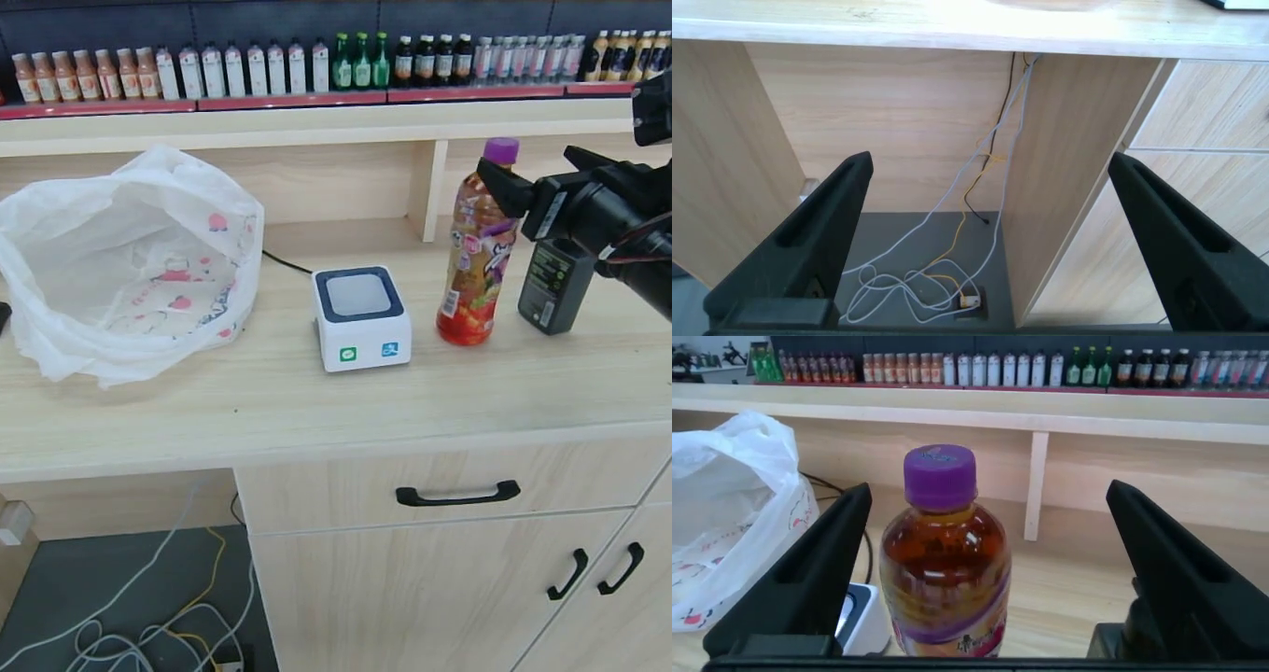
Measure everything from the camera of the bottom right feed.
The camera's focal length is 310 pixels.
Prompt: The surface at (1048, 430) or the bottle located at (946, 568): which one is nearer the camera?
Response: The bottle located at (946, 568).

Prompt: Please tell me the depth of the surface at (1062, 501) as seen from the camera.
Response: Approx. 51.3 centimetres.

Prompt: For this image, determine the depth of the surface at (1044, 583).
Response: Approx. 36.4 centimetres.

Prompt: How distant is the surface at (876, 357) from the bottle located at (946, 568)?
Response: Approx. 194.2 centimetres.

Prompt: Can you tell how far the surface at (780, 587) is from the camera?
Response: Approx. 7.4 centimetres.

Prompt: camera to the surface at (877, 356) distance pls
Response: Approx. 176.4 centimetres.

